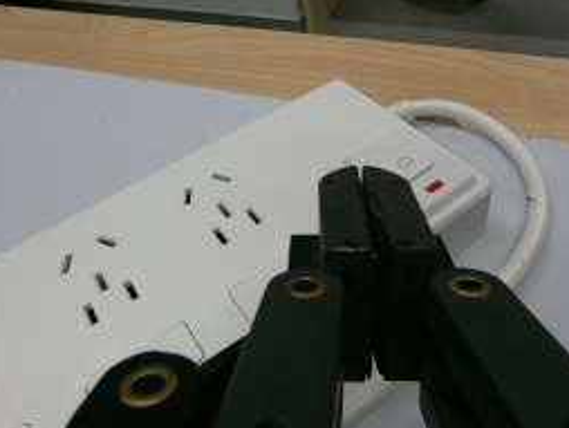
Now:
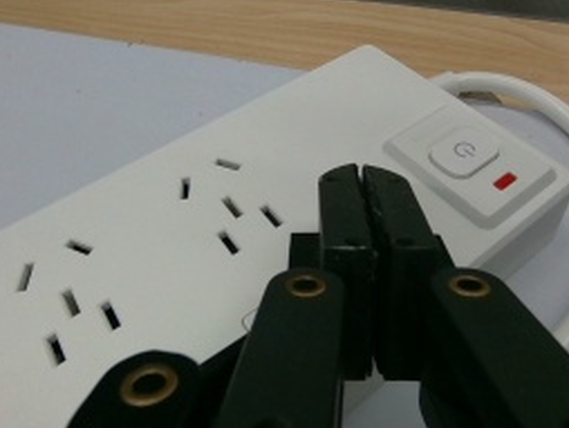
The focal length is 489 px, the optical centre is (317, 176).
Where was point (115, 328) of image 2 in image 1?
[135, 299]
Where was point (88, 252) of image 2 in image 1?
[114, 245]
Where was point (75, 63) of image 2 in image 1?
[97, 97]
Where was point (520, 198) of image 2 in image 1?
[444, 200]
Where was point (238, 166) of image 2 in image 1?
[230, 179]
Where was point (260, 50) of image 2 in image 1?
[256, 82]
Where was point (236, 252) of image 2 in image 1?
[226, 243]
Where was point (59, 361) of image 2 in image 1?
[93, 323]
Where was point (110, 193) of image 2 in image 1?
[130, 201]
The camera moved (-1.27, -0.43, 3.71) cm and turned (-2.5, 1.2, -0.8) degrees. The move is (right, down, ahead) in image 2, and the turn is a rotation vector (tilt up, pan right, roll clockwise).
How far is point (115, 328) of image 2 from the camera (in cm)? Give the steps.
Same point in image 1: (135, 299)
Lens distortion: small
Corrected for the turn = (135, 299) rotated by (2.5, -1.2, 0.8) degrees = (124, 275)
Disparity in y = 275 − 328 = -53 px
Pixels from centre = 275 − 176 = 99 px
Depth = (focal length × move down − pixels from centre × move ahead) ÷ disparity = (489 × (-0.43) − 99 × 3.71) ÷ (-53) = (-210.27 − 367.29) ÷ (-53) = -577.56 ÷ (-53) = 10.9 cm
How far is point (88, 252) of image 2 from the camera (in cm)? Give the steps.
Same point in image 1: (114, 245)
Lens distortion: small
Corrected for the turn = (114, 245) rotated by (2.5, -1.2, 0.8) degrees = (102, 221)
Disparity in y = 221 − 252 = -31 px
Pixels from centre = 221 − 176 = 45 px
Depth = (focal length × move down − pixels from centre × move ahead) ÷ disparity = (489 × (-0.43) − 45 × 3.71) ÷ (-31) = (-210.27 − 166.95) ÷ (-31) = -377.22 ÷ (-31) = 12.2 cm
